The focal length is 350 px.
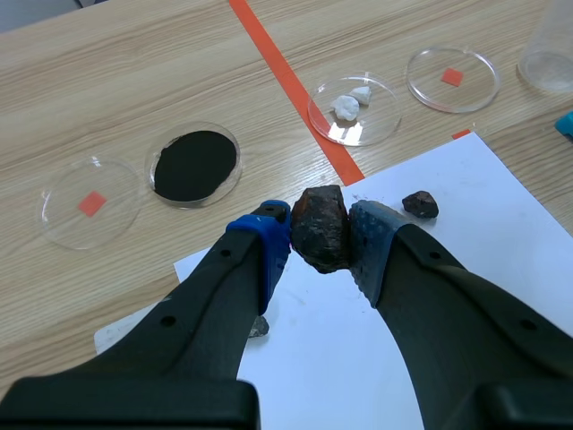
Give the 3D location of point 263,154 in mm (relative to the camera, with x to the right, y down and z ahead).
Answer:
(-25, -63, 333)

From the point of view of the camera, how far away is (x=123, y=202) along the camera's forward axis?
1.035 feet

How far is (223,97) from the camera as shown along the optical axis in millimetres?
369

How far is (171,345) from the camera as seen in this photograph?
0.232ft

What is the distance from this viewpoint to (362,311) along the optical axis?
0.26 m

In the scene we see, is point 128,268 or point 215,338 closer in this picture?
point 215,338

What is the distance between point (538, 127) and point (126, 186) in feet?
1.29

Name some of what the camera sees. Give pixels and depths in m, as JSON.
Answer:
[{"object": "white paper sheet", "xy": [501, 233], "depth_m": 0.286}]

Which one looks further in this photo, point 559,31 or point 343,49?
point 343,49

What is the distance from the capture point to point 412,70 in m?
0.37

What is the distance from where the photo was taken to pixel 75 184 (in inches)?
12.90

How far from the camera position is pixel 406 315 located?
10.8cm

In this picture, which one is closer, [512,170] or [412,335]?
[412,335]

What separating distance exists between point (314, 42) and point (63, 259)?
1.117 ft

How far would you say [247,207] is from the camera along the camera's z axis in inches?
12.11

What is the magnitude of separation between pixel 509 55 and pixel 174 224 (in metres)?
0.39

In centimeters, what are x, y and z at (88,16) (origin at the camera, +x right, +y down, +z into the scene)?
(-25.7, -26.1, 44.4)

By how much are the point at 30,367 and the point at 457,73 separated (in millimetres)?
466
